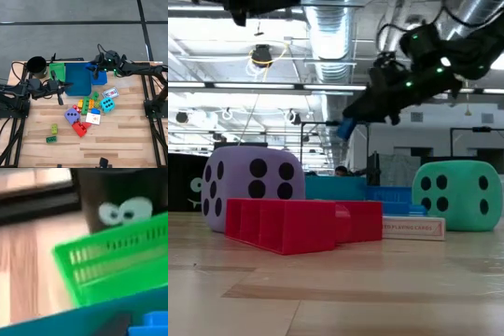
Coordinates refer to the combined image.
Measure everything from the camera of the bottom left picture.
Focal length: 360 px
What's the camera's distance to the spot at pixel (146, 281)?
approx. 41.4cm
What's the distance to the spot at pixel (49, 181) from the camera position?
approx. 63.8cm
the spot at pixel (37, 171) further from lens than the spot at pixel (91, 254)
yep
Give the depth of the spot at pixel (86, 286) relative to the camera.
approx. 42.4cm
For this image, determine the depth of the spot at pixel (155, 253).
approx. 43.3cm
